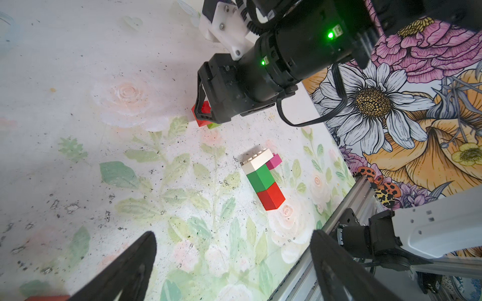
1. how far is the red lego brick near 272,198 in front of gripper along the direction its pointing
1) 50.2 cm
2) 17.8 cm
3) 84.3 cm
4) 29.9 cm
2
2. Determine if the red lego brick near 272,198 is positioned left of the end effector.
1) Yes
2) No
2
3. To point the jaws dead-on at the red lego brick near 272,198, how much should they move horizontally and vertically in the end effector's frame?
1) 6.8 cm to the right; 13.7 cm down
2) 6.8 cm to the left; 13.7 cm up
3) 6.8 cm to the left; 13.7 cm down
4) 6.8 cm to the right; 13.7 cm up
1
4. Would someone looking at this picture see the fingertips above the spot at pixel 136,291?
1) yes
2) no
1
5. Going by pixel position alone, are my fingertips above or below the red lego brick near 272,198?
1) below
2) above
1
